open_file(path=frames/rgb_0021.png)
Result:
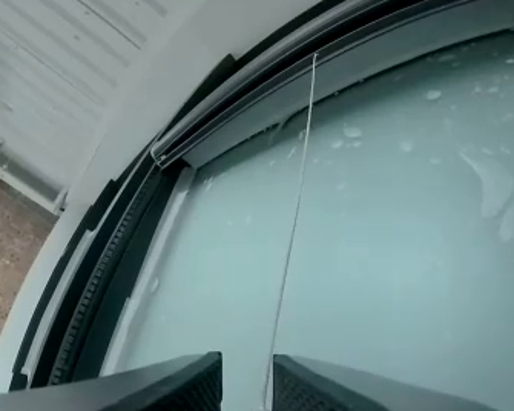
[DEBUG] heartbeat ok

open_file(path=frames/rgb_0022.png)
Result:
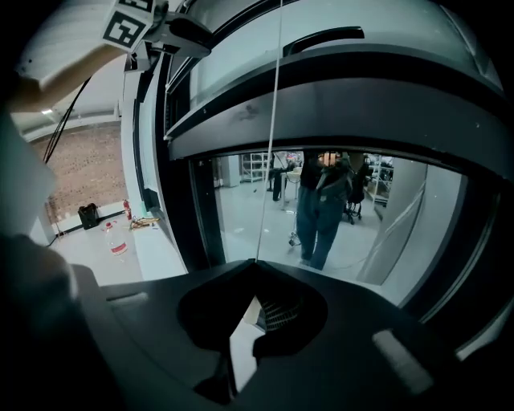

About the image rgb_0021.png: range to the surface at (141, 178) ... 22.9 inches
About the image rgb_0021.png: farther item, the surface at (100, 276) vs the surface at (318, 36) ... the surface at (100, 276)
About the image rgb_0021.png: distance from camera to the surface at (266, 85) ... 15.4 inches
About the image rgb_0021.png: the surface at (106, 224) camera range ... 18.9 inches
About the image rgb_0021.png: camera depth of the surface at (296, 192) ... 12.6 inches
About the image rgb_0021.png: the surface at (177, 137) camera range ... 21.4 inches
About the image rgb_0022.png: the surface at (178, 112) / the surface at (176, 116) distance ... 0.6 inches
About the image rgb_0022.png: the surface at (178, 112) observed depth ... 15.1 inches
